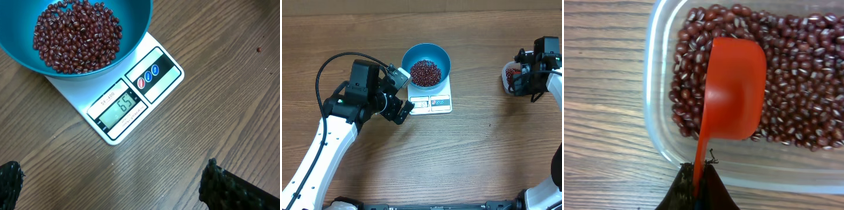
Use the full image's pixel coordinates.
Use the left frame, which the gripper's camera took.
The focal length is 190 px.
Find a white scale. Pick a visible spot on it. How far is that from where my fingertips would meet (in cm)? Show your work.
Where the fingertips would meet: pixel (112, 172), depth ≈ 9.5 cm
White scale: pixel (120, 105), depth ≈ 25.8 cm
Forward = object depth − fingertip depth = 25.8 − 9.5 = 16.3 cm
Right of the fingertips ≈ 0.9 cm
Down from the fingertips ≈ -3.4 cm
Straight-line distance = √(forward² + right² + down²) = √(16.3² + 0.9² + (-3.4)²) = 16.7 cm
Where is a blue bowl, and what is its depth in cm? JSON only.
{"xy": [68, 35], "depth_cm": 23.9}
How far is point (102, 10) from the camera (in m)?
0.256
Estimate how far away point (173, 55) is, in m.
0.297
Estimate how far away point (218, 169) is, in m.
0.083
